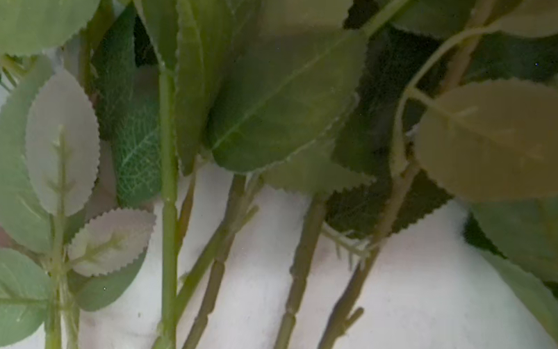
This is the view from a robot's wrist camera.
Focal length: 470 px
Estimate depth: the spot at 5,2.
=> 126 millimeters.
please estimate depth for the spot at 306,204
=> 179 millimeters.
Tell me how far into the scene the spot at 216,319 sits, measured from the camera.
=> 168 millimeters.
Relative to the camera, is the spot at 303,272 nearer than the spot at 14,241? Yes or no?
=> No.
For the log: distance between the spot at 216,319 and the spot at 176,228?
=> 44 millimeters.
